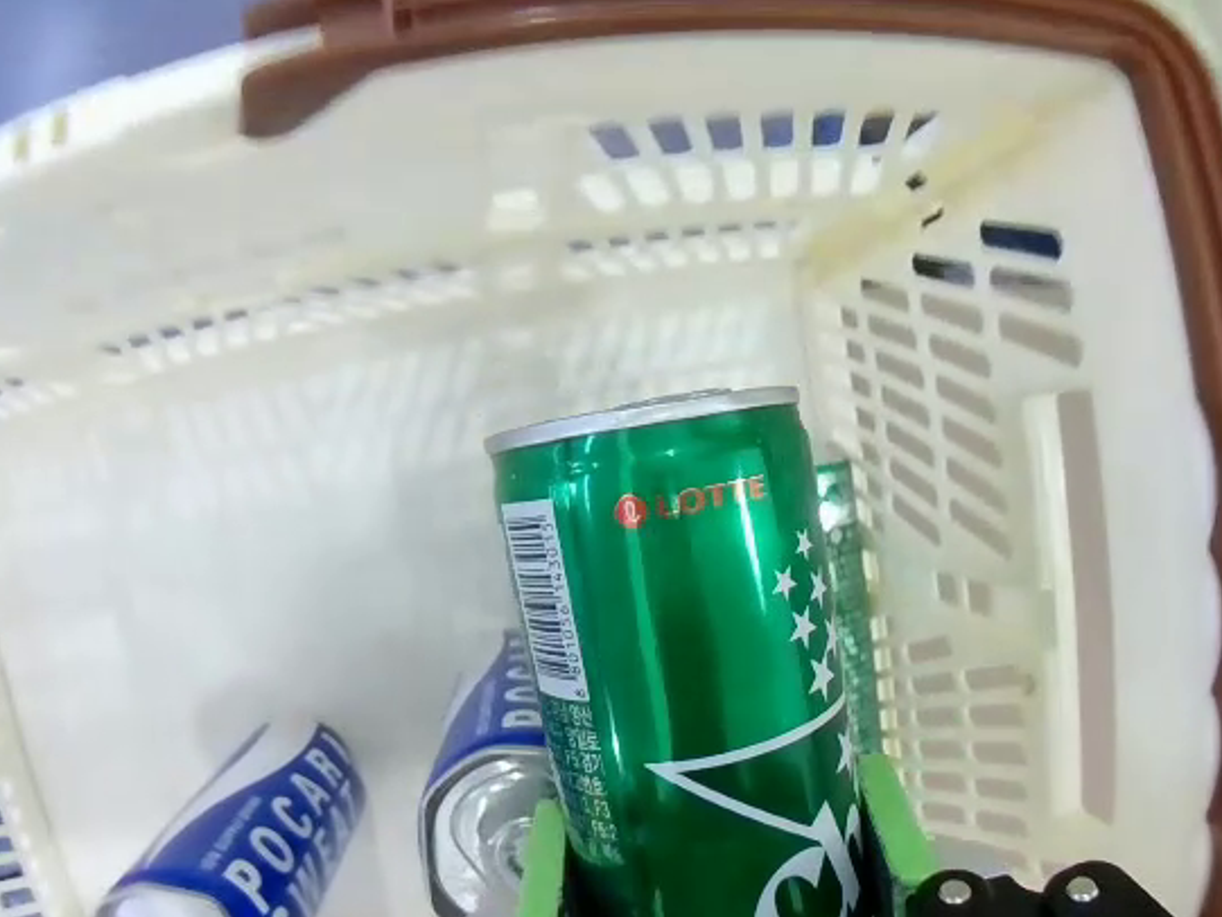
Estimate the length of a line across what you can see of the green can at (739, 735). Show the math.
Actual size ≈ 4.4 cm
Edge pixels: (555, 766), (845, 718)
Apparent size = √((845 - 555)² + (766 - 718)²) = 294 px
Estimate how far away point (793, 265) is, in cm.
29.0
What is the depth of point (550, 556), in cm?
11.0
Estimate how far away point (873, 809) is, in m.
0.124
